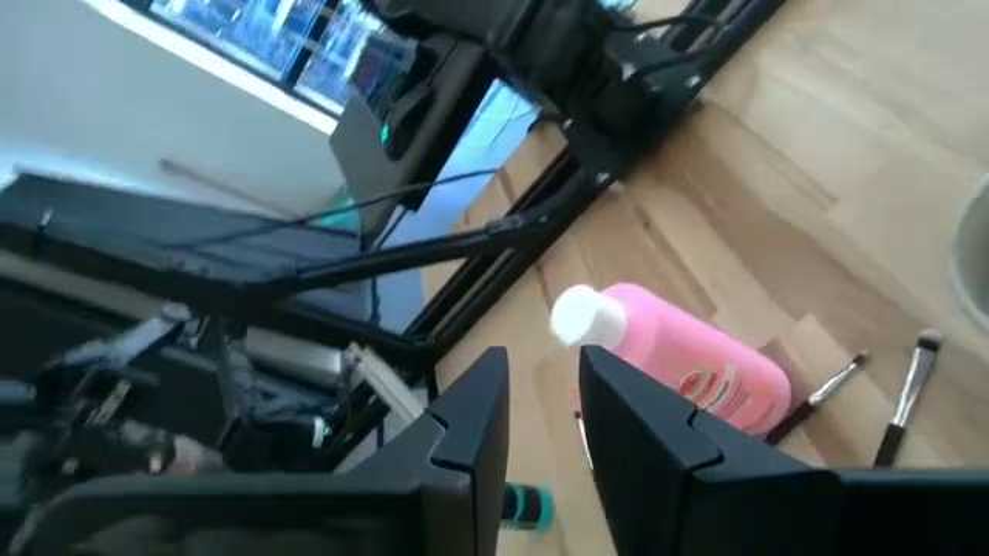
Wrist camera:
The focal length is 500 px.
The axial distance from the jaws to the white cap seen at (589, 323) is 95 millimeters.
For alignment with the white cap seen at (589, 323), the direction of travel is right.
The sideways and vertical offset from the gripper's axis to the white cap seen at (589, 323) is 25 millimeters right and 36 millimeters down.
